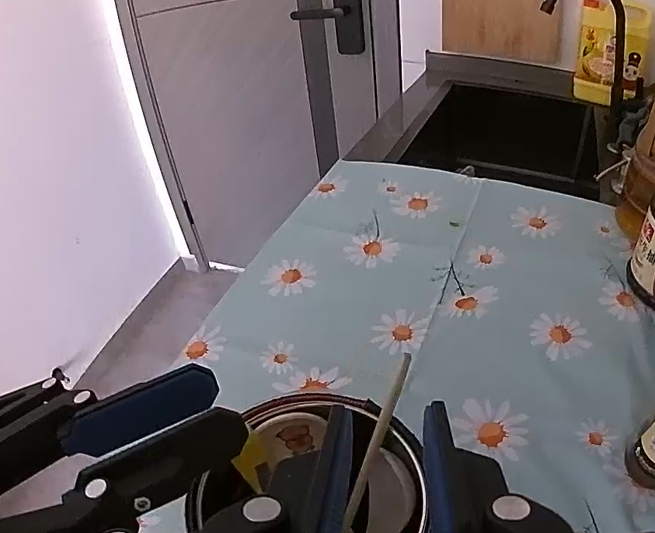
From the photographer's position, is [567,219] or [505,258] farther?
[567,219]

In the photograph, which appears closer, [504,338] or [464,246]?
[504,338]

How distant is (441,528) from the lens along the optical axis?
0.250ft

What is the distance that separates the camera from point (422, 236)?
0.553 meters

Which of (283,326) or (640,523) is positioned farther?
(283,326)

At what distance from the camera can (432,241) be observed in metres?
0.545

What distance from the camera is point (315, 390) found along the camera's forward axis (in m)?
0.410

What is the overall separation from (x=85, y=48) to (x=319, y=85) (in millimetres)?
799

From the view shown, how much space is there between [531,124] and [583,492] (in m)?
0.822

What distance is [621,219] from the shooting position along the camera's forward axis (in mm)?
527

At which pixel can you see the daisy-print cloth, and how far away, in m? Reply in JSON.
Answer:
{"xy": [469, 282], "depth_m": 0.487}

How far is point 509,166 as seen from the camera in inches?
39.19

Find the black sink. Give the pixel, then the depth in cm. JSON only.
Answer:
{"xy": [506, 127], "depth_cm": 94.6}

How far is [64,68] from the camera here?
1.246 metres

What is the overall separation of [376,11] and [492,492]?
114.2 centimetres

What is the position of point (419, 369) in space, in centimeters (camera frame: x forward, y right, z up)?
(41.2, 8.1, -9.2)

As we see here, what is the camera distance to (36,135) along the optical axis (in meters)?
1.232

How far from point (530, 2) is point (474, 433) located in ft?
2.894

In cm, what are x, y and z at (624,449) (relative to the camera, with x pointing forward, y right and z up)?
(31.2, 23.9, -14.7)
